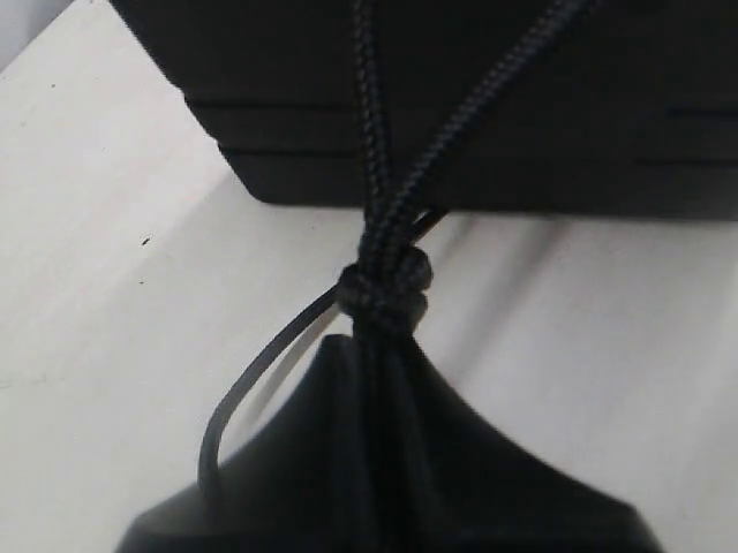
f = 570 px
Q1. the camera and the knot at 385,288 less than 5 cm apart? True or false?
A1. False.

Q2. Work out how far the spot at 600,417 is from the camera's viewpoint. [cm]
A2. 25.9

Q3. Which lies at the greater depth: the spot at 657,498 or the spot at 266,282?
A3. spot at 266,282

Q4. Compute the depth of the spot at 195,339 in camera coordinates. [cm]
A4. 29.7

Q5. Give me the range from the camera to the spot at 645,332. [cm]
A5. 27.1

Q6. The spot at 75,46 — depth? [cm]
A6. 39.3

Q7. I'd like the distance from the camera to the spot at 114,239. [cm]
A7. 32.4

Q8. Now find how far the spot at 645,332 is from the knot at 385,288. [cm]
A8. 20.0

